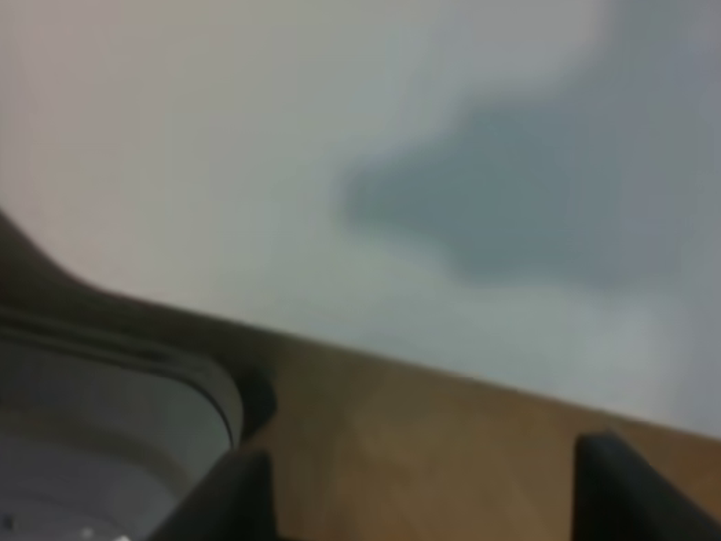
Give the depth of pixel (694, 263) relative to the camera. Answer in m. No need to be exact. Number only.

0.30

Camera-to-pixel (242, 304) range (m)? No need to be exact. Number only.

0.30

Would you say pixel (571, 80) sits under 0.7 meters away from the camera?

yes

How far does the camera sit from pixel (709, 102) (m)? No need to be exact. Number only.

0.29

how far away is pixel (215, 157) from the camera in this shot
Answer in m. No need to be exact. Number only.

0.29

